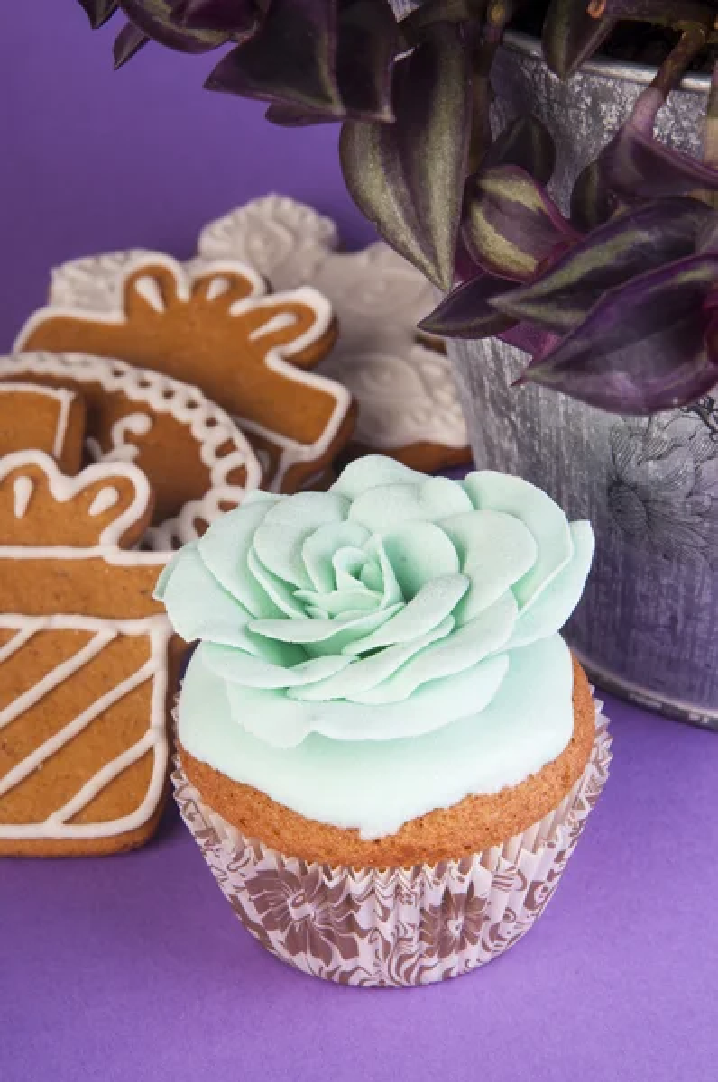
> I need the actual distance from the floral patterned cupcake wrapper @ <395, 898> to the scalloped white cookie @ <367, 325>, not the on-screen one. (Unit: centimetres)
18.0 cm
> Compare the depth of the gingerbread cookie @ <217, 350> and the green fondant rose; which is closer to the camera?
The green fondant rose
> Determine whether the floral patterned cupcake wrapper is positioned farther from the camera than the scalloped white cookie @ <367, 325>. (yes/no)
No
> Compute the depth of the cupcake in camera coordinates. (Unit: centimetres)
35.9 cm
